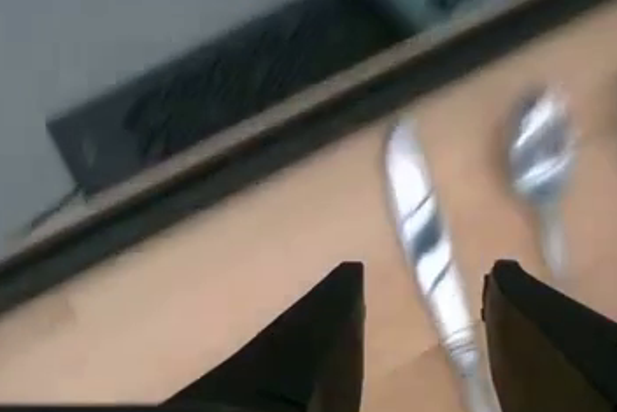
Question: From the tips of the fingers, how far forward along the approach axis is the knife near (425, 253)? (in centimeters) Round it. Digits only.
Answer: 16

